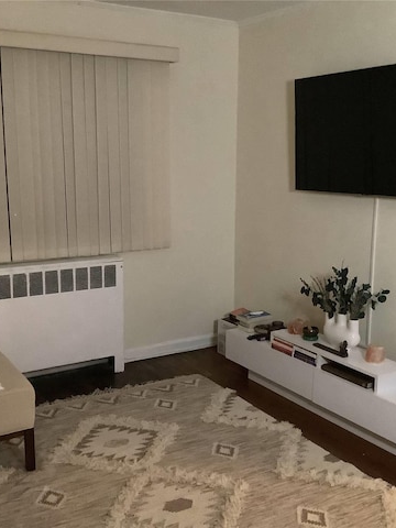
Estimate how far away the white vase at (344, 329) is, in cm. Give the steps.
Endpoints: (323, 331), (359, 331)
Actual size: about 20.3 cm
Size in the image = 359 - 323 = 36 px
Focal length: about 620 px
Distance from the camera = focal length * actual size / size in the image = 620 * 20.3 / 36 = 349.6 cm
